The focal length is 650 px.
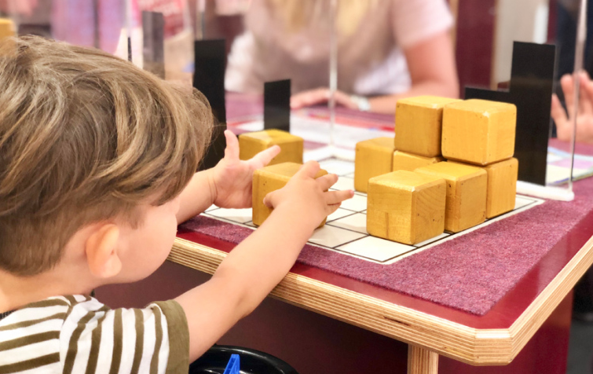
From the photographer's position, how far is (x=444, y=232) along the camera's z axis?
829mm

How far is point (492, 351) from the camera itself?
1.90 ft

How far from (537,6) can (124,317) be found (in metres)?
0.79

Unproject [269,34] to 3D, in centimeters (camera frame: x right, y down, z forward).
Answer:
(-5, -31, 132)

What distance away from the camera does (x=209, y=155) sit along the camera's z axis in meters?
1.06

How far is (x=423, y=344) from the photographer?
61 cm

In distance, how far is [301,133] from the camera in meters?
1.33

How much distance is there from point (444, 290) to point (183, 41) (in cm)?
68

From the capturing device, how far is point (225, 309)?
652mm

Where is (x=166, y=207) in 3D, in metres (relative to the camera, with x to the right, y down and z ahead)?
(-0.13, 0.02, 0.65)

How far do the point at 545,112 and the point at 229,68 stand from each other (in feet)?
1.75

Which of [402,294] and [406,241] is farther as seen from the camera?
[406,241]

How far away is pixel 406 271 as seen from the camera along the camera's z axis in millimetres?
708

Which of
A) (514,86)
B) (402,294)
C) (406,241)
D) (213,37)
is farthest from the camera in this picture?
(213,37)

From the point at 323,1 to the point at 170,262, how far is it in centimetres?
68

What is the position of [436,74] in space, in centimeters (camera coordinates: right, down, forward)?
(25, -20, 115)

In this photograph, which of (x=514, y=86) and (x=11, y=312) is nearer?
(x=11, y=312)

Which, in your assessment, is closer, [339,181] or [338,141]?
[339,181]

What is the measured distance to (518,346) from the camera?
592 mm

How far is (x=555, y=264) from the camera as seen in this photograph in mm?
733

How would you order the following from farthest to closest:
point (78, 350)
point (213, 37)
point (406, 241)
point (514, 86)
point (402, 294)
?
point (213, 37) > point (514, 86) > point (406, 241) > point (402, 294) > point (78, 350)

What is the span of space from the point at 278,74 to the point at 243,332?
1.96 ft

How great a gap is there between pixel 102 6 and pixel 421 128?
2.68ft
